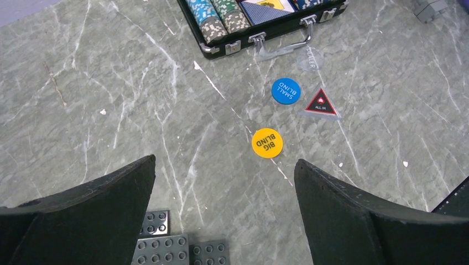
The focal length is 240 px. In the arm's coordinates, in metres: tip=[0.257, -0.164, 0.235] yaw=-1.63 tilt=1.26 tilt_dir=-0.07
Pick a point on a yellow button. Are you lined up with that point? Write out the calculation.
Yellow button: at (267, 142)
Spot straight below the gripper: (225, 200)
Gap right in the picture ≈ 0.066 m
Gap up in the picture ≈ 0.090 m
Picture right, in the arm's axes = (cos(yaw), sin(yaw)) = (cos(-1.63), sin(-1.63)) = (-0.059, -0.998)
Picture up, in the arm's axes = (-sin(yaw), cos(yaw)) = (0.998, -0.059)
Move = gap right · picture right + gap up · picture up = 0.066 · (-0.059, -0.998) + 0.090 · (0.998, -0.059) = (0.086, -0.071) m
Target = tip + move = (0.257, -0.164) + (0.086, -0.071) = (0.343, -0.235) m
Distance to move = √(0.086² + (-0.071)²) = 0.112 m
Lined up (within 0.02 m)? 0.112 ≥ 0.02, so no
